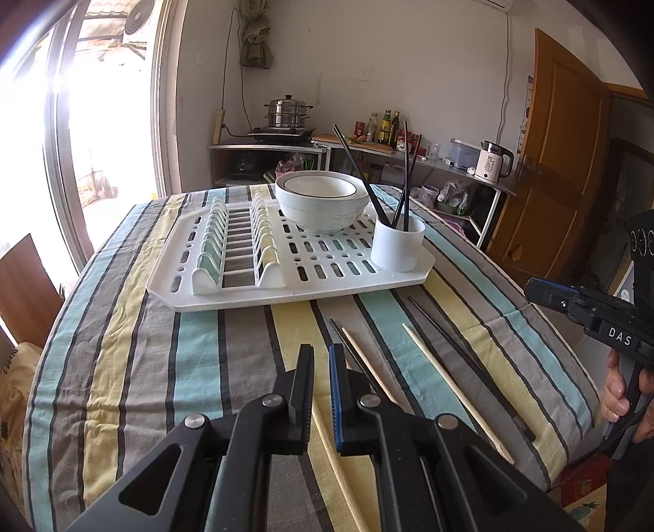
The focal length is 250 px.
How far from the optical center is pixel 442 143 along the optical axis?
4.541ft

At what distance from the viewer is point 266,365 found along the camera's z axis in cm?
21.6

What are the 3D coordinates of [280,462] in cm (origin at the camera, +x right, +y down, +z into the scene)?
(-3.2, 12.9, 14.9)

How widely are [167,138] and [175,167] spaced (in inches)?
7.28

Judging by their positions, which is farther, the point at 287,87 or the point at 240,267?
the point at 287,87

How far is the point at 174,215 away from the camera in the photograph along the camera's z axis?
43.7cm

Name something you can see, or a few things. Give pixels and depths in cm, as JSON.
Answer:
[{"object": "striped table", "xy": [135, 360], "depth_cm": 19.1}]

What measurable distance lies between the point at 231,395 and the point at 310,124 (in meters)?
1.819

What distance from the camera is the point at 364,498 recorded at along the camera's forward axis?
13.1cm

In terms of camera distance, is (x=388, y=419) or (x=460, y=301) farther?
(x=460, y=301)

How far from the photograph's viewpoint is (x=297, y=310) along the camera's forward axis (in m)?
0.273

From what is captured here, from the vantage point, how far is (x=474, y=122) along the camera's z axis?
1226mm

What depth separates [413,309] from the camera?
293mm

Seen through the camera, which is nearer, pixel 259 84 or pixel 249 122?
pixel 259 84

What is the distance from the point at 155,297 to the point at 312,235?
0.826 ft

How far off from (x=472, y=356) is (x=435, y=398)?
0.080 meters

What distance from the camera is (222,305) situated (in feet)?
0.809

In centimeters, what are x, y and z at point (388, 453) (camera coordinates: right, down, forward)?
(1.8, 4.5, 5.6)
